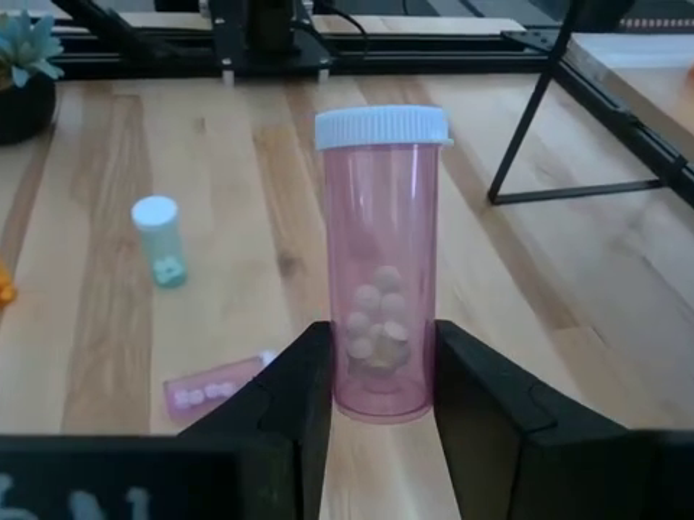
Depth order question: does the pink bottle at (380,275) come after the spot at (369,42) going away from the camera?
No.
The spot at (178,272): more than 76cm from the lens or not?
No.
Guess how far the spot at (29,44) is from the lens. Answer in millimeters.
That's 349mm.
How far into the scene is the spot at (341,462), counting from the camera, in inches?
The depth is 10.0in.
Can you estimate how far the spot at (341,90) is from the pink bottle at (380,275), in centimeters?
Roughly 47.9cm.
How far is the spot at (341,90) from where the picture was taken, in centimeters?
53.0cm from the camera.
